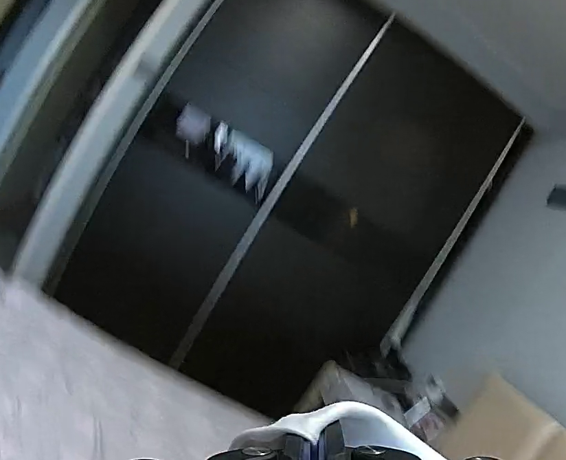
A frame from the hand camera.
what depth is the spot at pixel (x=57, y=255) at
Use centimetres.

Close to 238.5 centimetres.

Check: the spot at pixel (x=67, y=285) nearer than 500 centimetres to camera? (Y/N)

Y.

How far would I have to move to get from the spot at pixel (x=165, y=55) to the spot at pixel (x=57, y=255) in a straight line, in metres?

Close to 1.098 metres.

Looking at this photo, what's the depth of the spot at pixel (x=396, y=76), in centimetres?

Depth: 253.1 centimetres.

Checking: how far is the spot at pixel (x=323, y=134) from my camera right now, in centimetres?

Estimated at 251.9 centimetres.

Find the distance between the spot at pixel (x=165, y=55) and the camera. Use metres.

The depth is 2.328 metres.

